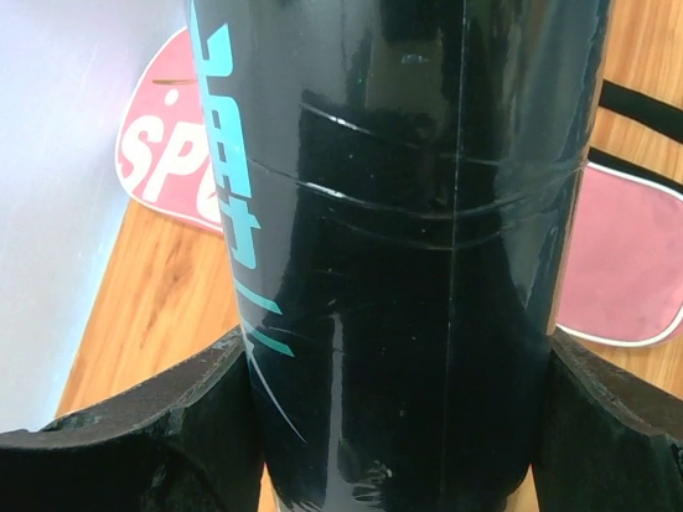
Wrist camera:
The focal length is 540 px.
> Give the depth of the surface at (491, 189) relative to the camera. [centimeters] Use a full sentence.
The distance between the lens and the surface at (491, 189) is 7.8 centimeters.
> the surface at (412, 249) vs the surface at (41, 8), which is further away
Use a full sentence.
Comparing the surface at (412, 249) with the surface at (41, 8), the object at greater depth is the surface at (41, 8).
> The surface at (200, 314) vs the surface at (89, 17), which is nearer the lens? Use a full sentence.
In this photo, of the surface at (200, 314) and the surface at (89, 17), the one closer to the camera is the surface at (200, 314).
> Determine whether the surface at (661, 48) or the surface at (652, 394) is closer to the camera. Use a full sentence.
Comparing the surface at (661, 48) with the surface at (652, 394), the nearer to the camera is the surface at (652, 394).
